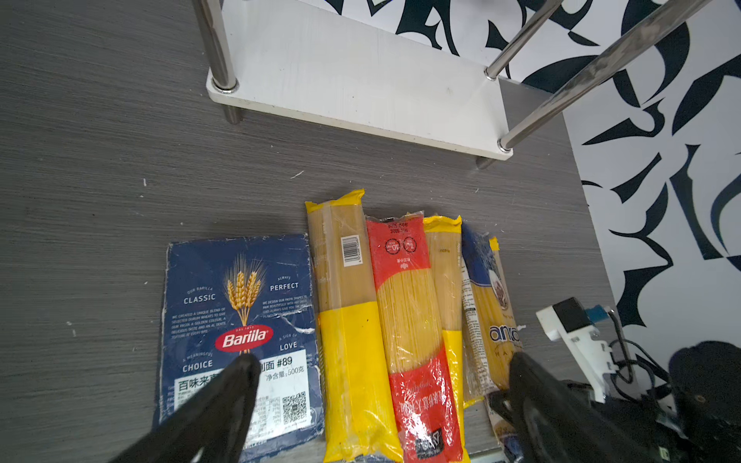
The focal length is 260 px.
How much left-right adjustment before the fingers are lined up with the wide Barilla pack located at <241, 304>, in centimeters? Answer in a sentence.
The horizontal offset in the image from the tool tip to the wide Barilla pack located at <241, 304> is 13.8 cm left.
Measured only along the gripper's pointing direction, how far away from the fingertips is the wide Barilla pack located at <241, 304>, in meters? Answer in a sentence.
Looking down the gripper's axis, the fingertips are behind the wide Barilla pack located at <241, 304> by 0.136 m.
